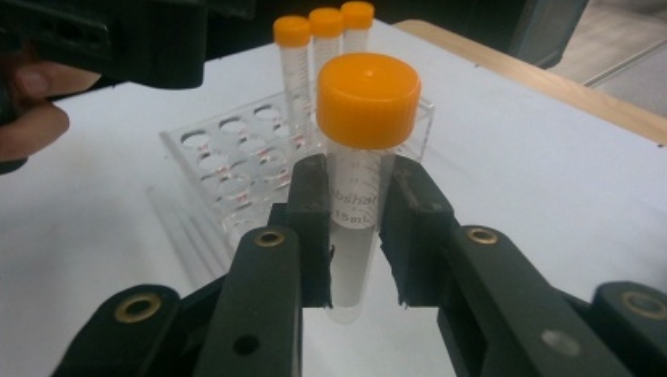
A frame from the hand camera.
[INFO] depth to the spot at (617, 73) (inches): 75.3
[INFO] measured depth of the spot at (74, 265) (inches): 8.8
[INFO] farther from camera (the spot at (178, 145) vs the spot at (577, 111)): spot at (577, 111)
[INFO] the spot at (430, 137) rearward offset from the spot at (131, 13) (inches): 9.6
